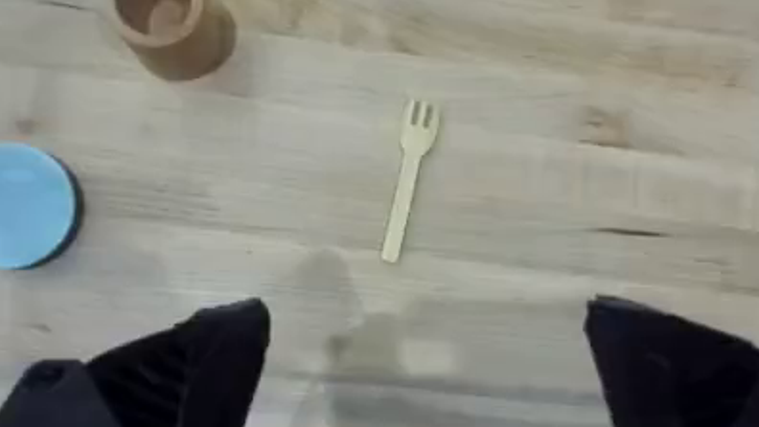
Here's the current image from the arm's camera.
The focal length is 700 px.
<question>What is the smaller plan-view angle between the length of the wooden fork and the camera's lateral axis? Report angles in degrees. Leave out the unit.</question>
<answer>80</answer>
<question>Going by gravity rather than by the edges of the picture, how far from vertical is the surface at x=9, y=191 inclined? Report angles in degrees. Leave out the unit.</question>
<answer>90</answer>
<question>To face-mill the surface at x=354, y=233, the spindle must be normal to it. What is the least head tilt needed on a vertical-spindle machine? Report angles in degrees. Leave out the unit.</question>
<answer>0</answer>
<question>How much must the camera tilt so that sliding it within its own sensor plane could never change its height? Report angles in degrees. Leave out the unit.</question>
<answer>10</answer>
